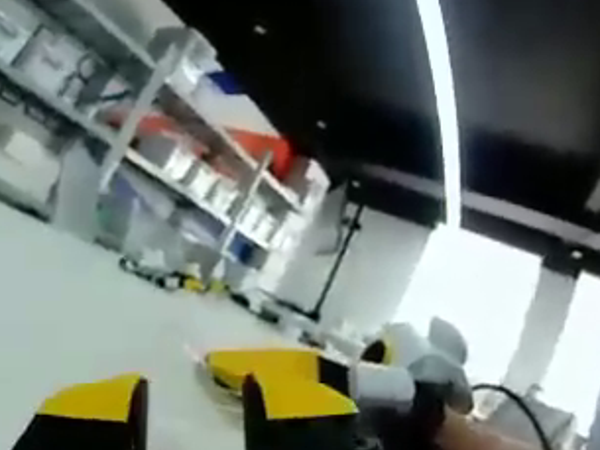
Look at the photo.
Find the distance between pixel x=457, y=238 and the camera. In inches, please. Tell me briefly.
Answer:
Pixel x=457, y=238 sits 216.6 in from the camera.
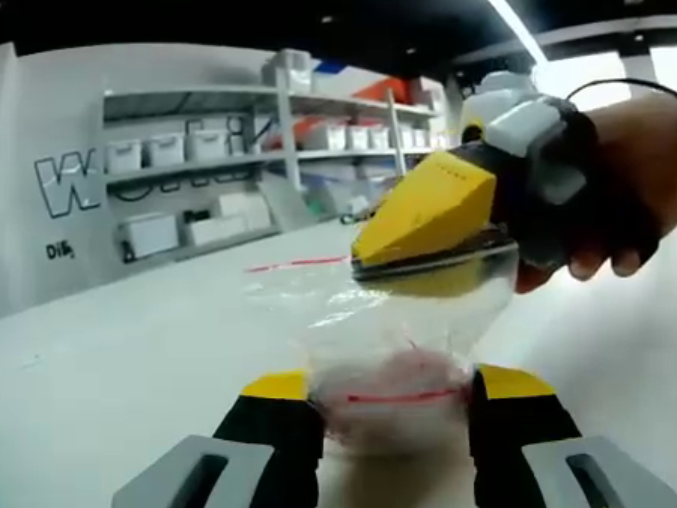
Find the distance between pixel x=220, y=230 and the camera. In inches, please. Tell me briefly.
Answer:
Pixel x=220, y=230 sits 93.6 in from the camera.
